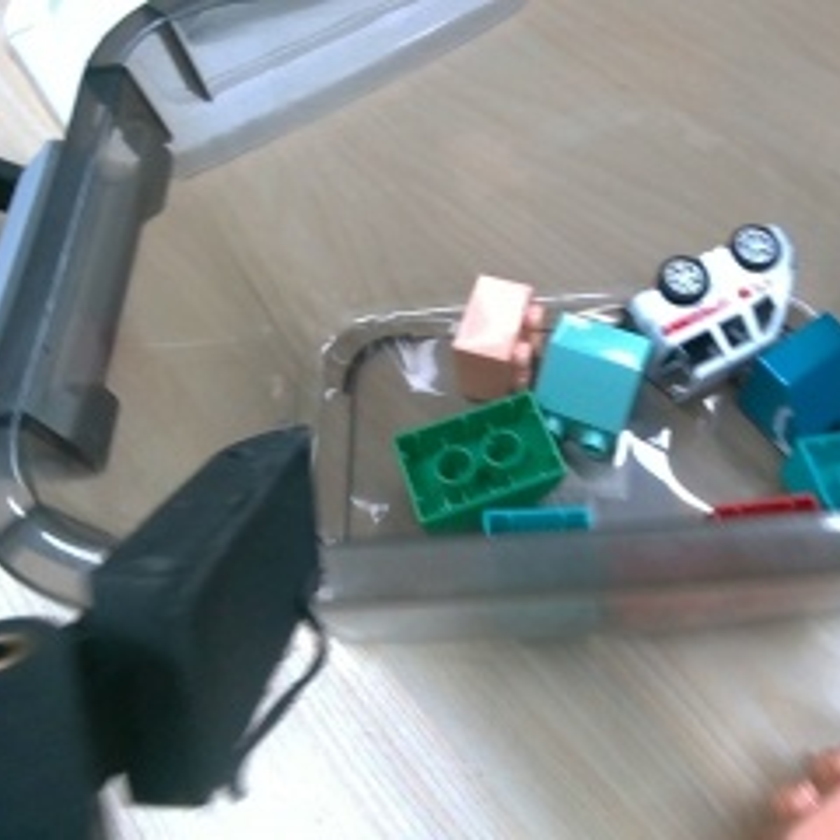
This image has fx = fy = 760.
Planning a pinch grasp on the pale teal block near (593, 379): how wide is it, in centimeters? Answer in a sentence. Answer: The pale teal block near (593, 379) is roughly 3.3 cm across.
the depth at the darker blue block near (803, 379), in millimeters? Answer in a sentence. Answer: In camera coordinates, the darker blue block near (803, 379) has a depth of 244 mm.
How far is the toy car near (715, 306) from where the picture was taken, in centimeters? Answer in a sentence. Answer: Measured from the camera, the toy car near (715, 306) is 24.4 cm away.
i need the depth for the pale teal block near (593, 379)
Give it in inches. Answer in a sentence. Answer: The camera is separated from the pale teal block near (593, 379) by 9.8 in.
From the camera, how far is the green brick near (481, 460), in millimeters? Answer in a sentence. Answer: Along the camera's viewing axis, the green brick near (481, 460) is 244 mm out.
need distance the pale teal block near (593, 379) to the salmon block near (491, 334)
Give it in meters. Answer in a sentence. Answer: The segment joining the pale teal block near (593, 379) and the salmon block near (491, 334) has a length of 0.037 m.
